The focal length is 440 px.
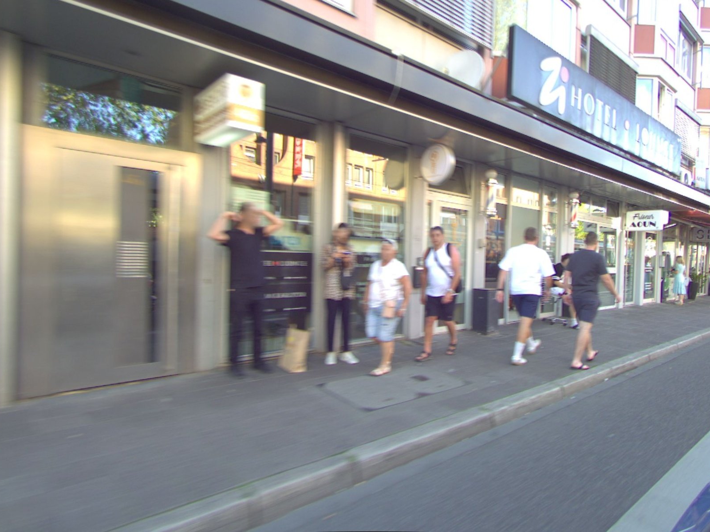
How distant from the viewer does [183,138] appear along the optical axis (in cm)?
469

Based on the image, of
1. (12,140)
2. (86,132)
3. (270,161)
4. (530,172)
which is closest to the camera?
(12,140)

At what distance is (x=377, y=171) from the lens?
7423mm

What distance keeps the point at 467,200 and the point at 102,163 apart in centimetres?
562

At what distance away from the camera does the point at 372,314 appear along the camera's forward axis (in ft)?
16.9

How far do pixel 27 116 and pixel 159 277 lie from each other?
1715mm

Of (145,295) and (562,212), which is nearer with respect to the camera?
(145,295)

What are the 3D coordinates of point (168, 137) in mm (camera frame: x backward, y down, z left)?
(-4610, -1276, 1916)

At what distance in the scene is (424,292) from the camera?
6.10m

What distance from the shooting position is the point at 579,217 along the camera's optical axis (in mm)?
10505

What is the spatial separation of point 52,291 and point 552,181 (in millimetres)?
9273

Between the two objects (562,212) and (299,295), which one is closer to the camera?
(299,295)

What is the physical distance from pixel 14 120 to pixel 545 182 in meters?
8.90

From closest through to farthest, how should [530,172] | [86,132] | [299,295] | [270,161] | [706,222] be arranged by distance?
1. [86,132]
2. [299,295]
3. [530,172]
4. [270,161]
5. [706,222]

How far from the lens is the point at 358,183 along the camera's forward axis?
25.7 feet

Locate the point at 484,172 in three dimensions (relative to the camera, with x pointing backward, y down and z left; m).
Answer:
(-7.92, -1.64, -2.36)

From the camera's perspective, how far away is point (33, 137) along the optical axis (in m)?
3.88

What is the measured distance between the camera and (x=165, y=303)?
4568mm

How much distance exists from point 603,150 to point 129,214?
8.34 metres

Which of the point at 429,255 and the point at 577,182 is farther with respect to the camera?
the point at 577,182

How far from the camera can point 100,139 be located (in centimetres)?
416

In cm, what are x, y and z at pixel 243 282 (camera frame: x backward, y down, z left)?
(-470, 16, 117)

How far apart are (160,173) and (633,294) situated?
13986 millimetres
